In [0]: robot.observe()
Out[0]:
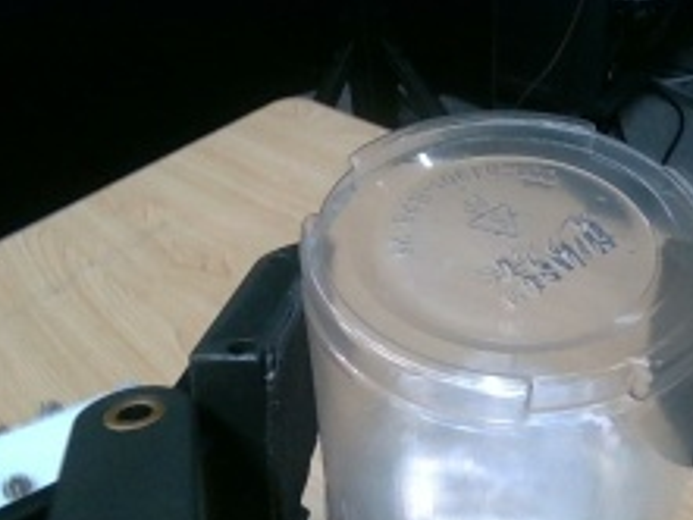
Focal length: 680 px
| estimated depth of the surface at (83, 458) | 0.064 m |
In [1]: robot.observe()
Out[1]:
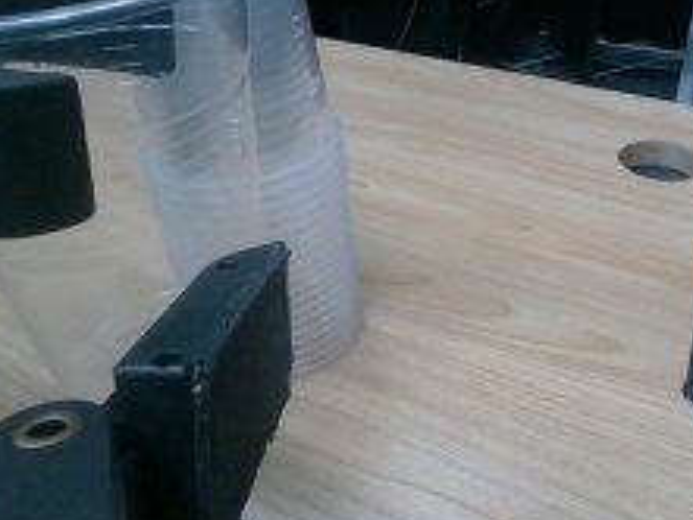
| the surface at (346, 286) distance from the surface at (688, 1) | 2.100 m |
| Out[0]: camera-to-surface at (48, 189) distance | 1.052 m |
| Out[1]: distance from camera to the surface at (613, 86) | 1.830 m |
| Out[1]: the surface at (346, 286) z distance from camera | 0.270 m |
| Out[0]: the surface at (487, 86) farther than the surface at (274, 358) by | 1.551 m |
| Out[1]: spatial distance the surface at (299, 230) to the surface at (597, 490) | 0.133 m |
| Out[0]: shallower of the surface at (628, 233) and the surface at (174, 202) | The surface at (628, 233) |
